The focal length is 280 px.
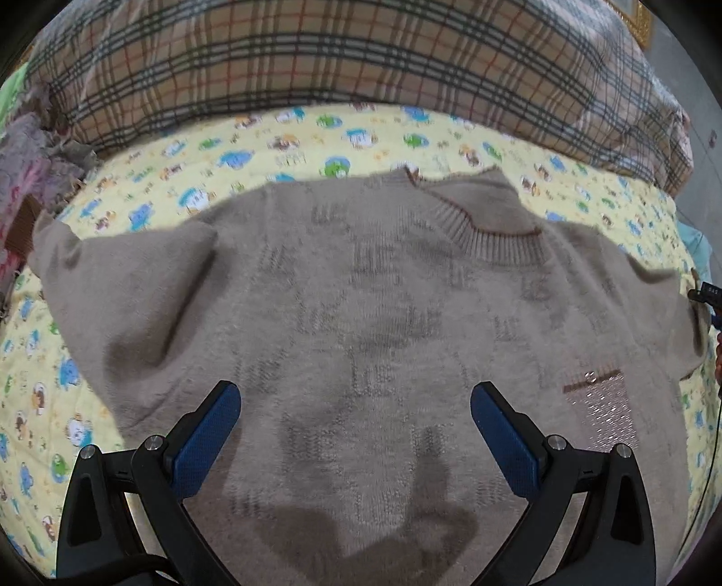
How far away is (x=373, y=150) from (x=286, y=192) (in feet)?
0.319

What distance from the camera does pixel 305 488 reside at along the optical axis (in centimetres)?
10.9

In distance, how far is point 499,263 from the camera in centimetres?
18.5

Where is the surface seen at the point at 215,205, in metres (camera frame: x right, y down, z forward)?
(-0.105, -0.071, 0.180)

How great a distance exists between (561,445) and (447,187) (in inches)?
7.45

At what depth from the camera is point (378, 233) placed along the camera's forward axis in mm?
176

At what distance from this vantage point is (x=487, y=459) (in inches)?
4.71

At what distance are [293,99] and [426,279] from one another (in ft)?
0.860

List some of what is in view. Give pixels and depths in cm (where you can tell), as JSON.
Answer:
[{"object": "large plaid pillow", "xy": [338, 58]}, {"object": "beige knit sweater", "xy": [383, 315], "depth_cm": 15.6}, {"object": "sparkly chest pocket", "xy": [604, 405]}, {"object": "ribbed collar", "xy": [488, 235], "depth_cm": 19.1}, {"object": "yellow cartoon-print quilt", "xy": [279, 148], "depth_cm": 22.1}]

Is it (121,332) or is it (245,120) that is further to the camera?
(245,120)

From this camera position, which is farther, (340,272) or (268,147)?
(268,147)

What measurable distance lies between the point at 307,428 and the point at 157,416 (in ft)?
0.269

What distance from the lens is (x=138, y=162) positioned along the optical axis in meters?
0.222

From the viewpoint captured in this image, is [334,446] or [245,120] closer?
[334,446]

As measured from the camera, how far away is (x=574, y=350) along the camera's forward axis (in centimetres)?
15.9

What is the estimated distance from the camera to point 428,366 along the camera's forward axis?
145 millimetres

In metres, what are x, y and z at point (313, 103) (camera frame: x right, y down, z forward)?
(-0.049, -0.225, 0.256)

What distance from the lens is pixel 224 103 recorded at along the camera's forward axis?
0.782 feet
